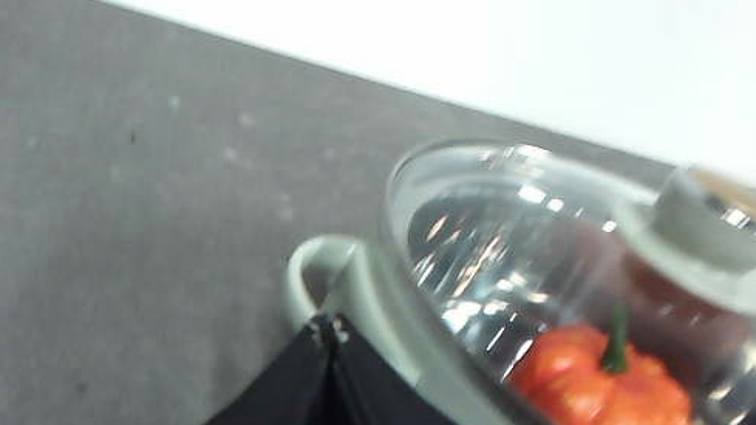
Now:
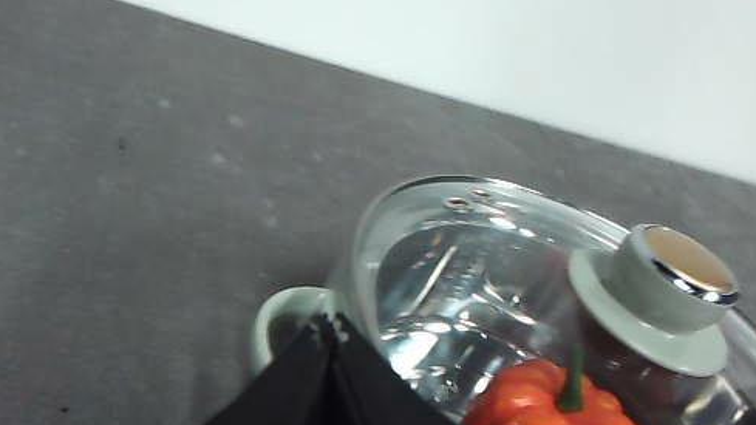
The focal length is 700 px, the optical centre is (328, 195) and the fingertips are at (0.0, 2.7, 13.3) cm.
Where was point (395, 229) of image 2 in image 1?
[420, 193]
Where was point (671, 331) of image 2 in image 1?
[725, 269]
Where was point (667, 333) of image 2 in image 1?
[720, 271]
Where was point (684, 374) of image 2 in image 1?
[737, 315]
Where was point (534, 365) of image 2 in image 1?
[574, 331]
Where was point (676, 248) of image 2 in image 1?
[725, 183]
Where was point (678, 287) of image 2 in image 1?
[730, 223]
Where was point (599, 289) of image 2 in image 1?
[648, 232]
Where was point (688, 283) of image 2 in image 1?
[741, 217]
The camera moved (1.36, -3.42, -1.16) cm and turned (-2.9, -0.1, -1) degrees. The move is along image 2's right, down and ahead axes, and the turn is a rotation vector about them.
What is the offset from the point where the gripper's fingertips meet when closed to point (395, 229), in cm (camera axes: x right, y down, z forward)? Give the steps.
In image 1: (420, 193)
Lens distortion: small
Without the rotation = (420, 193) rotated by (2.9, 0.1, 1) degrees = (422, 159)
Disparity in y = 159 - 229 = -70 px
Pixels from centre = 159 - 195 = -36 px
Depth = (focal length · move down - pixels from centre · move ahead) / disparity = (700 · (-3.42) - (-36) · (-1.16)) / (-70) = (-2394 - 41.76) / (-70) = -2435.76 / (-70) = 34.8 cm
Right of the camera = (x - centre x) · depth / focal length = (395 - 328) · 34.8 / 700 = 3.3 cm
Down from the camera = (y - centre y) · depth / focal length = (229 - 195) · 34.8 / 700 = 1.7 cm
From the fingertips = (right, down, depth) - fingertips = (3.3, 1.7, 34.8) - (0.0, 2.7, 13.3) = (3.3, -1.0, 21.5) cm
Would closing now pinch that exact spot? no
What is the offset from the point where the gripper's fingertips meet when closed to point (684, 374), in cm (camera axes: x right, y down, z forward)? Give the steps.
In image 1: (737, 315)
Lens distortion: small
Without the rotation = (737, 315) rotated by (2.9, 0.1, 1) degrees = (734, 286)
Disparity in y = 286 - 374 = -88 px
Pixels from centre = 286 - 195 = 91 px
Depth = (focal length · move down - pixels from centre · move ahead) / disparity = (700 · (-3.42) - 91 · (-1.16)) / (-88) = (-2394 - (-105.56)) / (-88) = -2288.44 / (-88) = 26.0 cm
Right of the camera ≈ 13.1 cm
Down from the camera ≈ 6.6 cm
From the fingertips = (right, down, depth) - fingertips = (13.1, 6.6, 26.0) - (0.0, 2.7, 13.3) = (13.1, 3.9, 12.7) cm
Would closing now pinch that exact spot? no
